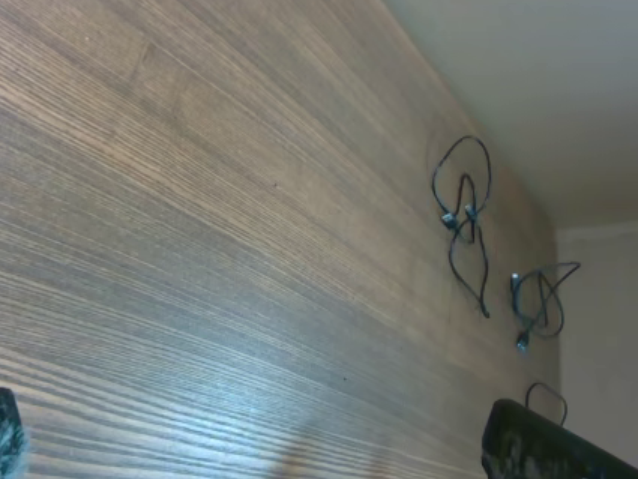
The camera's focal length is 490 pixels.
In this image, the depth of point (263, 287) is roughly 15.1 in.
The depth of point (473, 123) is 31.2 in.
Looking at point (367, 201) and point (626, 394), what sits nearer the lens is point (367, 201).
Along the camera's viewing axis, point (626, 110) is 30.0 in out.
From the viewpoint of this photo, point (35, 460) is 9.2 in away.
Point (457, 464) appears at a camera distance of 23.7 in.
